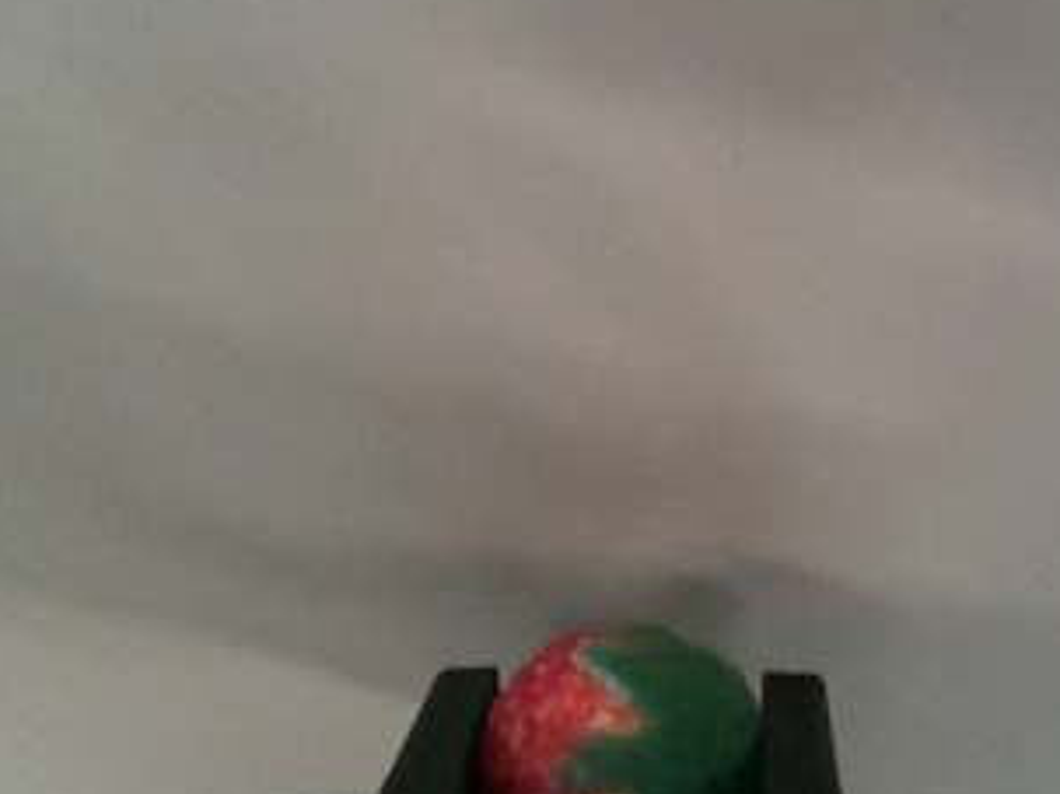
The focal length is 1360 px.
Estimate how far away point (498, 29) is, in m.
0.14
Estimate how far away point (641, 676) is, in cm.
13.2
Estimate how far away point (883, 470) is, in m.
0.16
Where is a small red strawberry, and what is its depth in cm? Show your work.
Pixel: (620, 736)
Edges: (484, 788), (757, 788)
Size in pixels = 757 − 484 = 273 px
Real size ≈ 2.7 cm
Distance from the camera = focal length × real size / size in pixels = 1360 × 2.7 / 273 = 13.5 cm
